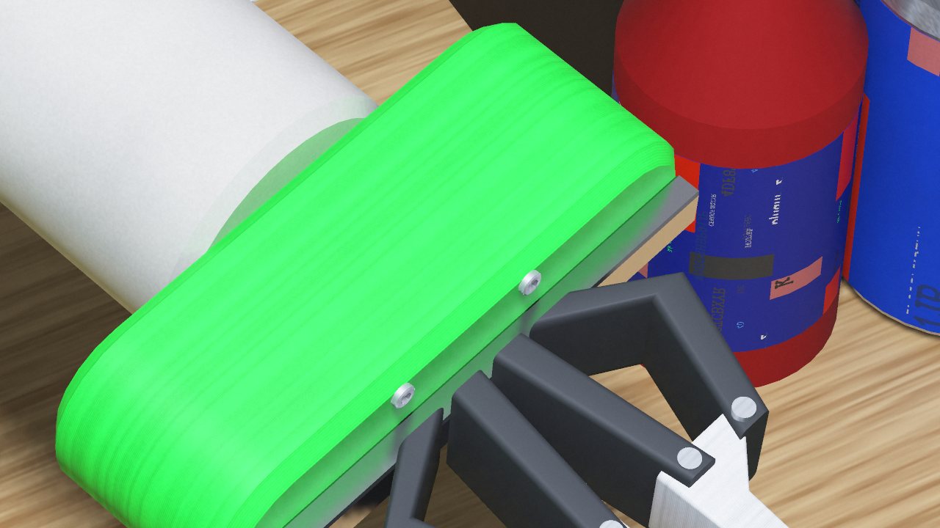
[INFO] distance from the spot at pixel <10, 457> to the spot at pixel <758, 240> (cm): 18.9
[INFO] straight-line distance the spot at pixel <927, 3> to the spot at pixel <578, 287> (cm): 21.5
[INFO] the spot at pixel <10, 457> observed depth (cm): 102.9
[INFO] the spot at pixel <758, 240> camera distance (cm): 100.3
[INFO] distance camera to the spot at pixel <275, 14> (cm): 112.9
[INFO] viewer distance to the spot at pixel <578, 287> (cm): 79.3
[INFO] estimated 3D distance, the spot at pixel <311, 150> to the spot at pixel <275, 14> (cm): 34.6
